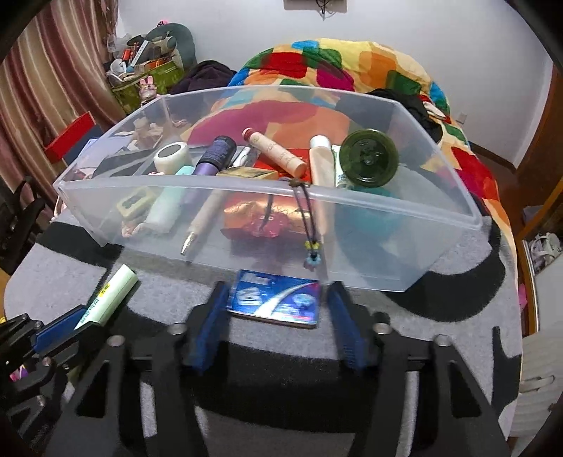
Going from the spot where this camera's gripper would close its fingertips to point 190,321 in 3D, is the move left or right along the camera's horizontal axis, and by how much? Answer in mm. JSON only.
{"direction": "left", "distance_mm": 37}

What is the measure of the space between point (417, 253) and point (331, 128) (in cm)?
15.7

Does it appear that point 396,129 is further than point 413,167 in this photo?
Yes

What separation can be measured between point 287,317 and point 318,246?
4.6 centimetres

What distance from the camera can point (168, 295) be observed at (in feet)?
0.404

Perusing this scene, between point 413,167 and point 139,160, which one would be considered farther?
point 139,160

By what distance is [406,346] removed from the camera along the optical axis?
0.061m

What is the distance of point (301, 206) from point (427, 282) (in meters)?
0.116

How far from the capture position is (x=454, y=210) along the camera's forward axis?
7.7cm

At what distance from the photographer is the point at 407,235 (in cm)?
7.7

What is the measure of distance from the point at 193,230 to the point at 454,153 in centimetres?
60.2

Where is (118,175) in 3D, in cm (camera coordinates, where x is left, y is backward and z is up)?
(14.6, -15.7, 5.4)

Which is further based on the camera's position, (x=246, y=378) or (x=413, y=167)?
(x=413, y=167)

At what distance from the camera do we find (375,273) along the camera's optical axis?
0.105m

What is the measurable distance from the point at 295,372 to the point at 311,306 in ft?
0.121

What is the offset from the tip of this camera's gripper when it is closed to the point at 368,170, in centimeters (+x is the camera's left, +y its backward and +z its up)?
(-5.9, -0.1, 7.8)

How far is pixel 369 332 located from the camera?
72 mm

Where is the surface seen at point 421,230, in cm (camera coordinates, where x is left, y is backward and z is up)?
(-5.7, -7.3, 0.1)

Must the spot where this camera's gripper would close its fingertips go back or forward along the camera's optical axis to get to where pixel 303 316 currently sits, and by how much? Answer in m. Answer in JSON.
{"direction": "back", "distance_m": 0.021}

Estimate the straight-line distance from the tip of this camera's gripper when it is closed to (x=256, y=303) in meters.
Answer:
0.020

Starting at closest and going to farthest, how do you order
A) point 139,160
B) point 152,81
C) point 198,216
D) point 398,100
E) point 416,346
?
point 416,346, point 198,216, point 139,160, point 398,100, point 152,81

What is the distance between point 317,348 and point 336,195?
0.263 feet

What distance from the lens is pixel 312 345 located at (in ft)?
0.338

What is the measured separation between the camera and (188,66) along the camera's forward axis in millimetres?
1215

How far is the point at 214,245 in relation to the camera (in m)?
0.111

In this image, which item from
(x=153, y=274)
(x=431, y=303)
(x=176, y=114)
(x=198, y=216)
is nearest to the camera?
(x=198, y=216)

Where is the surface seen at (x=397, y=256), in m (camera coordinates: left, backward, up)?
(-0.056, -0.090, -0.011)
